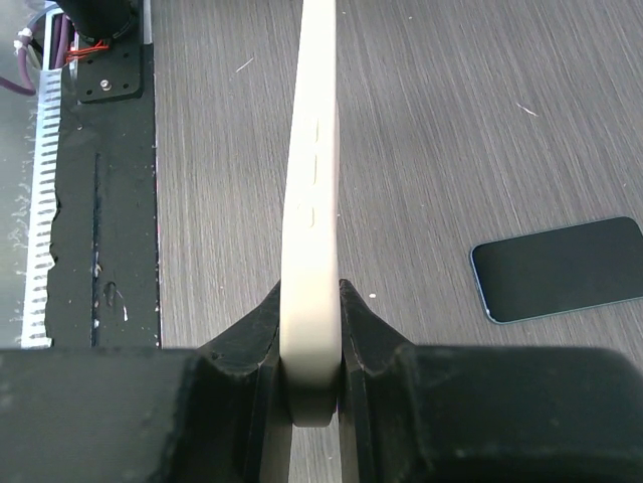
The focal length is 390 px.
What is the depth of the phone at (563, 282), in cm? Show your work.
Real size ≈ 7.0 cm
Edge pixels: (553, 230), (569, 311)
Size in the image = √((569 - 553)² + (311 - 230)²) = 83 px
Distance = focal length · real size / size in the image = 390 · 7.0 / 83 = 32.9 cm
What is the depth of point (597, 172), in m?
0.36
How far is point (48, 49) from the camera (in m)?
0.45
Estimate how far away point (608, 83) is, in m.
0.39
